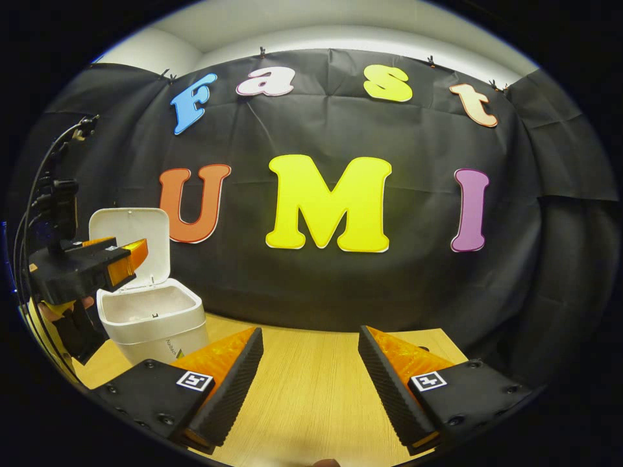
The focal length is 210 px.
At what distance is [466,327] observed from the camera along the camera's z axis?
0.63 metres

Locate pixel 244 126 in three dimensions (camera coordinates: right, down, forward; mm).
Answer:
(-255, -462, 659)

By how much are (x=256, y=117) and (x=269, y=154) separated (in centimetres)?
20.8

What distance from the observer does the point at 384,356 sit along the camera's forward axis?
0.307ft

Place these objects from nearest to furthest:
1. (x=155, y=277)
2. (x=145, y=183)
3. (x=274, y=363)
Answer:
(x=155, y=277), (x=274, y=363), (x=145, y=183)

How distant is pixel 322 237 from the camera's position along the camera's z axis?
0.62m

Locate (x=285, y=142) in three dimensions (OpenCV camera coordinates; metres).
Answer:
(-0.088, -0.346, 0.625)

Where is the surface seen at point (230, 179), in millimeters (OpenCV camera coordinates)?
(-284, -215, 667)

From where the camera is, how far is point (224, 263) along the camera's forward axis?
674mm

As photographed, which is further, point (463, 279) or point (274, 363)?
point (463, 279)

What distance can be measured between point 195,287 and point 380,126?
0.96m

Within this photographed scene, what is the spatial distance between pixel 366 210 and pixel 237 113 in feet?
2.19

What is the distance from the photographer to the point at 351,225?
0.61 meters

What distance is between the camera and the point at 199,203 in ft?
2.23

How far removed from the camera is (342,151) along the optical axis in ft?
2.00

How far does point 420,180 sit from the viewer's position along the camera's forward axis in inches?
23.13

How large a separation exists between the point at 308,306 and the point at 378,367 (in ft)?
1.99

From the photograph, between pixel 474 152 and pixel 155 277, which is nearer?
pixel 155 277

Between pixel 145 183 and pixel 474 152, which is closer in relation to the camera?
pixel 474 152

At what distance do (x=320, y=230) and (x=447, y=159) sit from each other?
54.3 cm

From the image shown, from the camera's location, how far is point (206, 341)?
343mm

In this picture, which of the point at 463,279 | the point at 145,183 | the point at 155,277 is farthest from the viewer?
the point at 145,183

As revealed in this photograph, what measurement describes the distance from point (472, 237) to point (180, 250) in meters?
1.08
